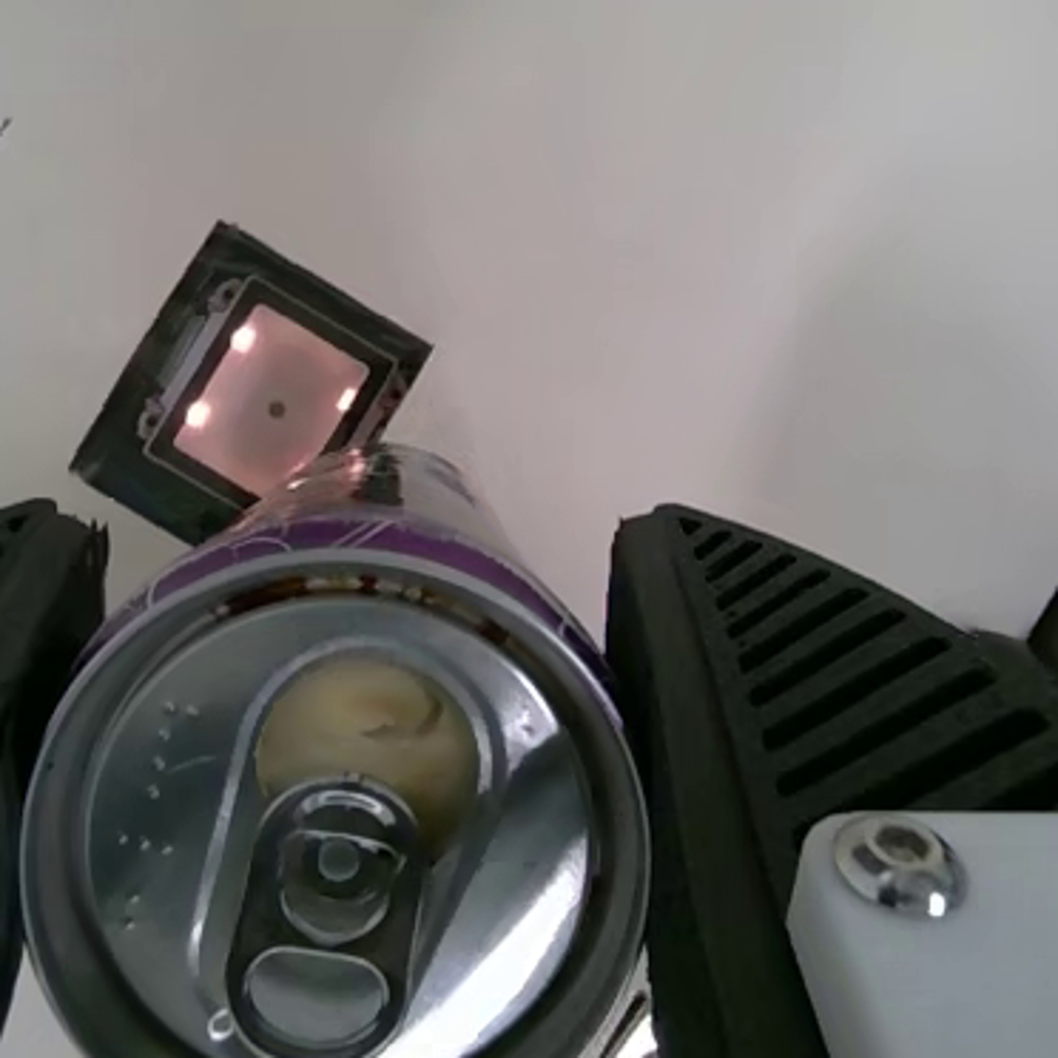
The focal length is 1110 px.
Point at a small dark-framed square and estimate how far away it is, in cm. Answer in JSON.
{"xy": [265, 368], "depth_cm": 26.4}
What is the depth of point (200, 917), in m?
0.100
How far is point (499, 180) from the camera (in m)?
0.264
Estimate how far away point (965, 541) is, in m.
0.271
